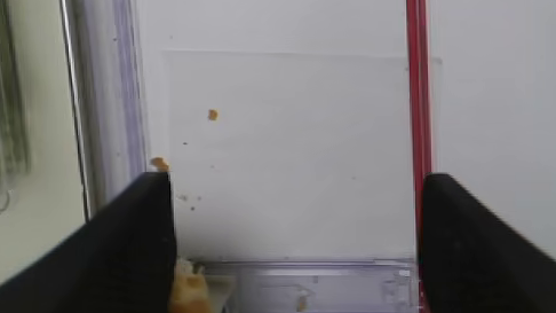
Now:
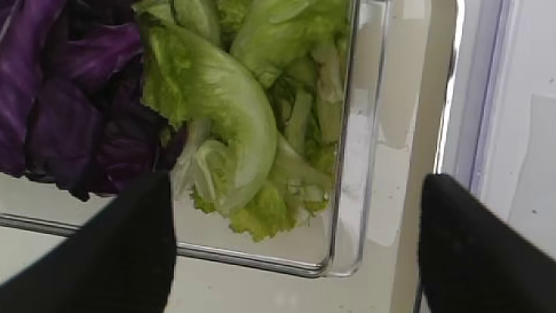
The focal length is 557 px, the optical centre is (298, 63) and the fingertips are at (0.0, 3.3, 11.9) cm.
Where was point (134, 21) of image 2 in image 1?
out of view
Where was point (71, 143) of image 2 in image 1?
out of view
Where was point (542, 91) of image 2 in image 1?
[168, 46]
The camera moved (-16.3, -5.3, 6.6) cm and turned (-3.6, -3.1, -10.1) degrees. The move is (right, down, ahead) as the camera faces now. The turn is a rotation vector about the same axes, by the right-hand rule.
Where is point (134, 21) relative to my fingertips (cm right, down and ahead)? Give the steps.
In image 1: out of view, so can't triangulate
Depth ≈ 25.5 cm
Right of the camera = (x − centre x) × depth ÷ focal length = (134 − 298) × 25.5 ÷ 557 = -7.5 cm
Down from the camera = (y − centre y) × depth ÷ focal length = (21 − 63) × 25.5 ÷ 557 = -1.9 cm
From the fingertips = (right, down, depth) − fingertips = (-7.5, -1.9, 25.5) − (0.0, 3.3, 11.9) = (-7.5, -5.2, 13.6) cm
Between the fingers? no
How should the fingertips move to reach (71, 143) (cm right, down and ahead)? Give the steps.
In image 1: out of view, so can't triangulate
Depth ≈ 25.3 cm
Right of the camera = (x − centre x) × depth ÷ focal length = (71 − 298) × 25.3 ÷ 557 = -10.3 cm
Down from the camera = (y − centre y) × depth ÷ focal length = (143 − 63) × 25.3 ÷ 557 = 3.6 cm
From the fingertips = (right, down, depth) − fingertips = (-10.3, 3.6, 25.3) − (0.0, 3.3, 11.9) = (-10.3, 0.3, 13.4) cm
Between the fingers? no
